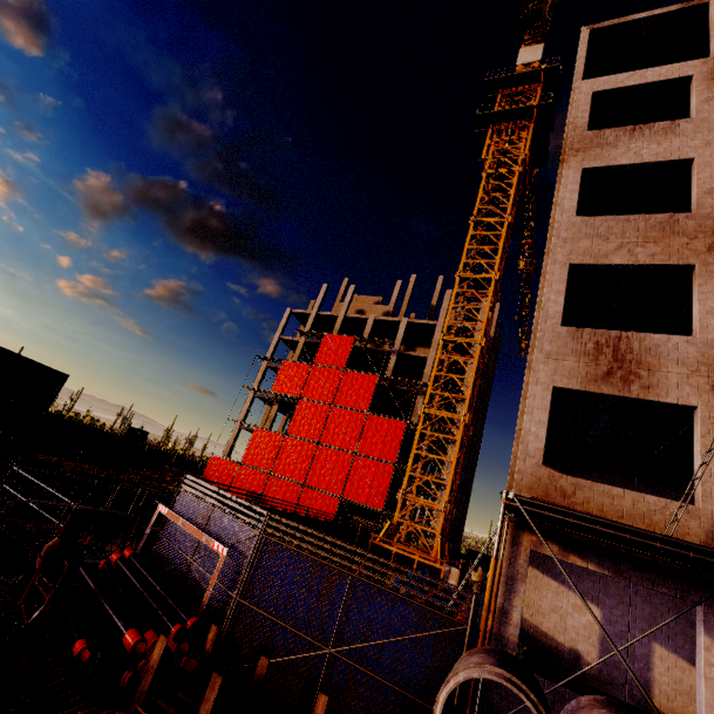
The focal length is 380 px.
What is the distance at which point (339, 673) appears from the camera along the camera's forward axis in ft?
19.1

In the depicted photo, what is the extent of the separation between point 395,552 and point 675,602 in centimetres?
1166

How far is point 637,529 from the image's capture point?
5401 mm

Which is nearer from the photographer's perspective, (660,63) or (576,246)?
(576,246)

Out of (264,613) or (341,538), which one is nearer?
(264,613)

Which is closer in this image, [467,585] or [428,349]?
[467,585]

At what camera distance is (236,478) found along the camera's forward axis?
37.5m

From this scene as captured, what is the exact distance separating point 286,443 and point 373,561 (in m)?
20.3

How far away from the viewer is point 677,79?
43.0ft

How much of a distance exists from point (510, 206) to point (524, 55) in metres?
19.2

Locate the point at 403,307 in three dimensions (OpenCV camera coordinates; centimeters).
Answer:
(644, -679, 5236)

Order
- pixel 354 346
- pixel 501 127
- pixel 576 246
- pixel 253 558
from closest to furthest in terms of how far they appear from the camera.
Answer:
pixel 253 558 < pixel 576 246 < pixel 501 127 < pixel 354 346

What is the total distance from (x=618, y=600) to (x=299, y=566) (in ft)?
43.4

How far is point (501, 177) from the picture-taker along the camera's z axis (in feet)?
97.8

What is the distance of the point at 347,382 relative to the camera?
125 ft

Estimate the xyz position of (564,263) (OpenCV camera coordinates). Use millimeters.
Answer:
(6174, -2786, 11330)

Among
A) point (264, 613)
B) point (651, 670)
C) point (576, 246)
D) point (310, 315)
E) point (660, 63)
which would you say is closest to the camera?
point (264, 613)

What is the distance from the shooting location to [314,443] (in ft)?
119

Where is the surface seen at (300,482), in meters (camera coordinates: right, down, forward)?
(-5.31, 11.76, 34.90)

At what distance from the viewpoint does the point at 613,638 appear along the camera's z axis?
1305 centimetres

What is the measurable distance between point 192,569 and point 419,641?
5.13 m

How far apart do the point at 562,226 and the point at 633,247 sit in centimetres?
206

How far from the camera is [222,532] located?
8088 millimetres
